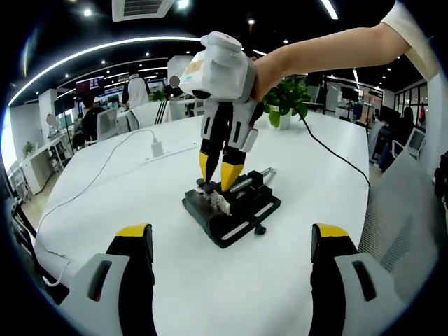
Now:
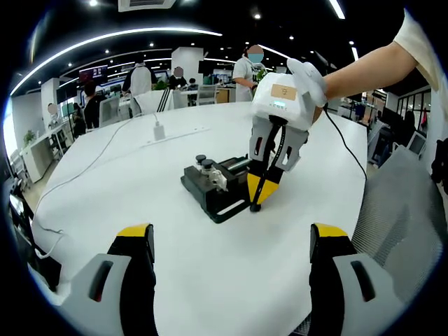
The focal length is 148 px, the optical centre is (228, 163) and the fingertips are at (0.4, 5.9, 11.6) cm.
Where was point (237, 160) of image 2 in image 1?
[239, 180]
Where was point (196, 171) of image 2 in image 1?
[197, 196]
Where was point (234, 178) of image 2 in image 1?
[236, 201]
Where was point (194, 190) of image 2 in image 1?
[196, 215]
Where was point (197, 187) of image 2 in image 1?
[199, 213]
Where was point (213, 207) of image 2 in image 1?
[217, 234]
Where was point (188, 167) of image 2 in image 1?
[189, 191]
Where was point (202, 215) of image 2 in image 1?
[206, 240]
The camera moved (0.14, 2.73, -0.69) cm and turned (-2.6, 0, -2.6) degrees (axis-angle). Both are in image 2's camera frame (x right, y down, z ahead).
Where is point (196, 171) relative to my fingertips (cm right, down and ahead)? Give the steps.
In image 1: (197, 196)
Lens distortion: small
With the camera's turn undone = (197, 196) rotated by (2.6, 0, 2.6) degrees = (196, 188)
Shift in y = 188 - 171 = 17 px
Pixels from centre = 188 - 163 = 25 px
Depth = (focal length × move down - pixels from centre × move ahead) / shift = (148 × 2.73 - 25 × (-0.69)) / 17 = (404.04 - (-17.25)) / 17 = 421.29 / 17 = 24.8 cm
Right of the camera ≈ -5.6 cm
Down from the camera ≈ 1.5 cm
Offset = (right, down, depth) - fingertips = (-5.6, 1.5, 24.8) - (0.4, 5.9, 11.6) = (-6.0, -4.4, 13.2) cm
Between the fingers? no
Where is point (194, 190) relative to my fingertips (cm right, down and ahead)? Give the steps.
In image 1: (196, 215)
Lens distortion: too large to triangulate
Depth ≈ 23.7 cm
Right of the camera ≈ -5.7 cm
Down from the camera ≈ 4.5 cm
Offset = (right, down, depth) - fingertips = (-5.7, 4.5, 23.7) - (0.4, 5.9, 11.6) = (-6.1, -1.4, 12.1) cm
Between the fingers? no
